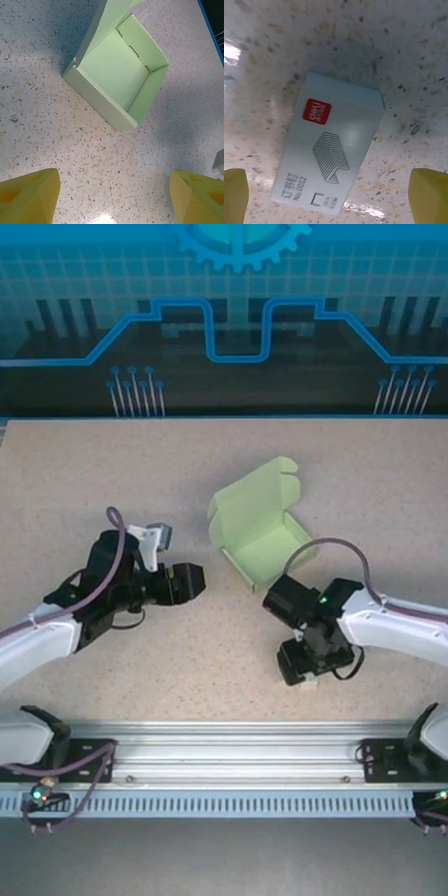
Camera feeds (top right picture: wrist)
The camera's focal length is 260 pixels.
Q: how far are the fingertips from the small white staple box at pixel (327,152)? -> ~1.0 cm.
